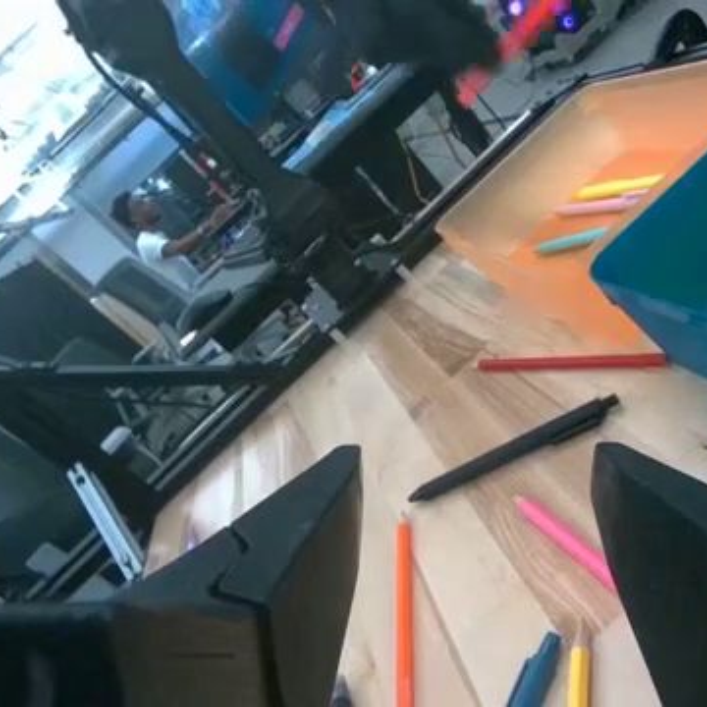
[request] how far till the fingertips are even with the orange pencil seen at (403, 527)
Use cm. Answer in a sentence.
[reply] Moving straight along its axis, the tool tip reaches the level of the orange pencil seen at (403, 527) after 23.6 cm.
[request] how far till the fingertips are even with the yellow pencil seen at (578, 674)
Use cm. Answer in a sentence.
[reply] Moving straight along its axis, the tool tip reaches the level of the yellow pencil seen at (578, 674) after 8.9 cm.
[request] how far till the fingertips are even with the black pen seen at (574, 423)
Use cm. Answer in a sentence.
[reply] Moving straight along its axis, the tool tip reaches the level of the black pen seen at (574, 423) after 22.0 cm.
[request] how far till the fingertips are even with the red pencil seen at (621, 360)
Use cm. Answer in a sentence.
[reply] Moving straight along its axis, the tool tip reaches the level of the red pencil seen at (621, 360) after 24.4 cm.
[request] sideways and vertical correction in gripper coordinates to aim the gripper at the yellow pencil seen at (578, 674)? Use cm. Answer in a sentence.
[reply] The alignment correction needed for the yellow pencil seen at (578, 674) in the tool frame is 5.0 cm right and 14.3 cm down.
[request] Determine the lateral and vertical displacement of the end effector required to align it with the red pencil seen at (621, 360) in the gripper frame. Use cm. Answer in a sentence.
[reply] The alignment correction needed for the red pencil seen at (621, 360) in the gripper frame is 10.4 cm right and 7.4 cm down.
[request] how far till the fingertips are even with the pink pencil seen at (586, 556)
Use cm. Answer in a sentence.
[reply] Moving straight along its axis, the tool tip reaches the level of the pink pencil seen at (586, 556) after 13.9 cm.
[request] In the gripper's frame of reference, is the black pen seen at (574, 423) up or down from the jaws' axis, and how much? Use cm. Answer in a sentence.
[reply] The up/down offset of the black pen seen at (574, 423) from the tool axis, in the gripper frame, is 10.1 cm down.
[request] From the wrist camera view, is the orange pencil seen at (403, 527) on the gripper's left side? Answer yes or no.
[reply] yes
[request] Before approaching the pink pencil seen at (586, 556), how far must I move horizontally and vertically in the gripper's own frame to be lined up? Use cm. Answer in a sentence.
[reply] The alignment correction needed for the pink pencil seen at (586, 556) in gripper coordinates is 6.4 cm right and 12.7 cm down.
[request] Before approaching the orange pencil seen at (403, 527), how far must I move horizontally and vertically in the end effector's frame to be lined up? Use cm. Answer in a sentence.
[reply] In the tool frame, pointing the fingers straight at the orange pencil seen at (403, 527) calls for a shift of 2.0 cm left and 18.1 cm down.
